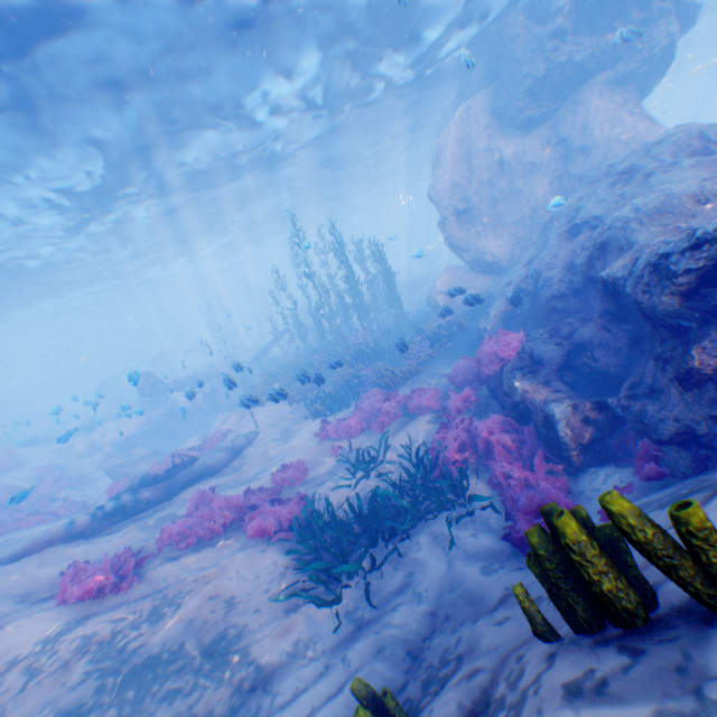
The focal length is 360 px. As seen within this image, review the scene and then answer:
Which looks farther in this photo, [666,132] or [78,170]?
[78,170]

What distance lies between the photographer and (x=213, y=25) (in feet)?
33.9

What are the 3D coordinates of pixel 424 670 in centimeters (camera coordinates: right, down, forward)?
(75, 356, 409)

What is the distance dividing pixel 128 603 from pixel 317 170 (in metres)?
27.3

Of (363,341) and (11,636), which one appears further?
(363,341)

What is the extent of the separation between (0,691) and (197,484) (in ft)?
22.4

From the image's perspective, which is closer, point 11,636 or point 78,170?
point 11,636

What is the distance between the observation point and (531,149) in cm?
1597

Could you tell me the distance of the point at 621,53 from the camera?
548 inches

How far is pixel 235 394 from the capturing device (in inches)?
1006

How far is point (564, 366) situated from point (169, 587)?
9.21 metres

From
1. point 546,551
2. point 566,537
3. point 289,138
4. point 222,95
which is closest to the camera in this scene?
point 566,537

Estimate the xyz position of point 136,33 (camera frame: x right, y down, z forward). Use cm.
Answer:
(-600, -878, 967)

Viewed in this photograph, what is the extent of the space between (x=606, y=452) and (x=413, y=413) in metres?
5.15

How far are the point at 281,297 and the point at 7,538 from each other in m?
32.6

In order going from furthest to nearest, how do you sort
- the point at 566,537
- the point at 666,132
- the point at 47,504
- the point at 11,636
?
the point at 47,504, the point at 666,132, the point at 11,636, the point at 566,537

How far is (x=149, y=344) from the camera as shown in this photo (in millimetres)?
62906

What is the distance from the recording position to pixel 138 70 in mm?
10961

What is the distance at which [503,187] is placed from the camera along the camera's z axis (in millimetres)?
16547

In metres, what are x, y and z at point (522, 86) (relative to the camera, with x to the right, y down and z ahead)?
(6.91, -11.44, 15.10)

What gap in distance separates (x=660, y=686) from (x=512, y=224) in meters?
17.8

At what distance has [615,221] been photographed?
7.61 meters

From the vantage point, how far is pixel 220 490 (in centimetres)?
1109
